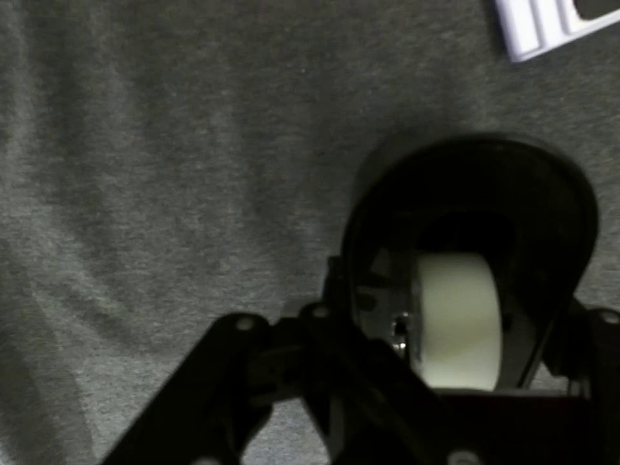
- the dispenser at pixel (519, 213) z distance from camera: 4.9 inches
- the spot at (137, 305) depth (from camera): 8.7 inches
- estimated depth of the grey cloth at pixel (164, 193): 7.9 inches
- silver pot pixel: not in frame
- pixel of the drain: no drain in this image
